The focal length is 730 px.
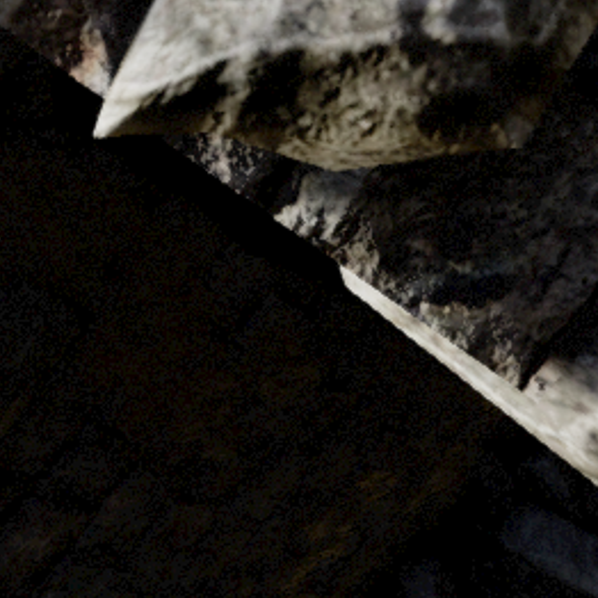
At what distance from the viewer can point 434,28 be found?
2.04ft

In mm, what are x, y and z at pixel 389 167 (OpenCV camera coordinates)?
(113, -176, 972)

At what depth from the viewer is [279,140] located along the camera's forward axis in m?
0.71

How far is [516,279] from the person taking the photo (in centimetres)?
114

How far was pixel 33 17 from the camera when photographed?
71cm

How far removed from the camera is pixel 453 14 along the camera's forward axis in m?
0.61

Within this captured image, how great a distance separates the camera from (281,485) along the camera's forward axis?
4998 mm

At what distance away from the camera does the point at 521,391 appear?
1230 millimetres

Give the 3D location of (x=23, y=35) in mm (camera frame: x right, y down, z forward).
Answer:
(-295, -283, 716)

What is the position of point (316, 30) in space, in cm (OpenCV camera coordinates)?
(2, -24, 64)

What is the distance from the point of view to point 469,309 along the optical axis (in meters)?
1.12

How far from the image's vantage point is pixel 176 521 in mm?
4490
